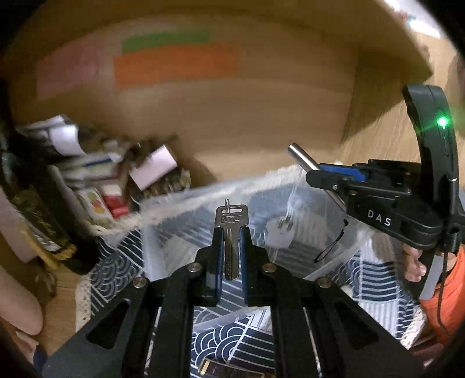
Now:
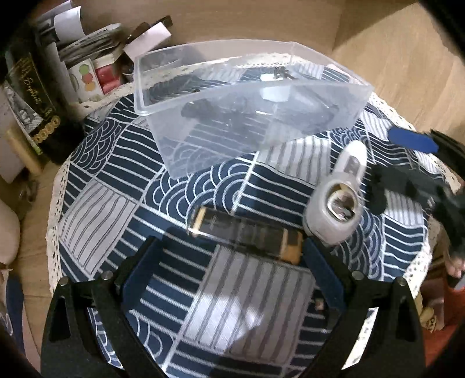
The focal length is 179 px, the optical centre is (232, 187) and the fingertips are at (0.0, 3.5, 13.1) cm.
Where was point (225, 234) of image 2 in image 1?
[222, 375]
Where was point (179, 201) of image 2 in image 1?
[190, 351]
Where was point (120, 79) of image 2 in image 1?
[129, 204]
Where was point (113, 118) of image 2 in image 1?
[126, 256]
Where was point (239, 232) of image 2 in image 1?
[231, 374]
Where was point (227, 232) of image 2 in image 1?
[223, 374]
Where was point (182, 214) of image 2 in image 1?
[192, 359]
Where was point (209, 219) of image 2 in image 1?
[212, 368]
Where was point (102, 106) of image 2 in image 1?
[114, 234]
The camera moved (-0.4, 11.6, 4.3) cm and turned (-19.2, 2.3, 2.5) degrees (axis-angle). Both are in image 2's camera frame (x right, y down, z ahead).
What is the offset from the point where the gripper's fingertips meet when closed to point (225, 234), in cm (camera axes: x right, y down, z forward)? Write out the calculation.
Match in image 1: (222, 375)
Lens distortion: too large to triangulate
Depth ≈ 11.4 cm
Right of the camera = (x - centre x) · depth / focal length = (225 - 232) · 11.4 / 179 = -0.4 cm
Down from the camera = (y - centre y) · depth / focal length = (234 - 187) · 11.4 / 179 = 3.0 cm
Offset = (right, down, depth) - fingertips = (-0.4, 3.0, 11.4) - (0.0, 3.5, 13.1) = (-0.4, -0.5, -1.7) cm
Would closing now pinch that exact spot? yes
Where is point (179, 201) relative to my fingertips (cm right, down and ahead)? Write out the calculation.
Match in image 1: (190, 351)
Lens distortion: too large to triangulate
Depth ≈ 13.3 cm
Right of the camera = (x - centre x) · depth / focal length = (179 - 232) · 13.3 / 179 = -3.9 cm
Down from the camera = (y - centre y) · depth / focal length = (201 - 187) · 13.3 / 179 = 1.0 cm
Offset = (right, down, depth) - fingertips = (-3.9, 1.0, 13.3) - (0.0, 3.5, 13.1) = (-3.9, -2.5, 0.2) cm
Would closing now pinch that exact spot? no
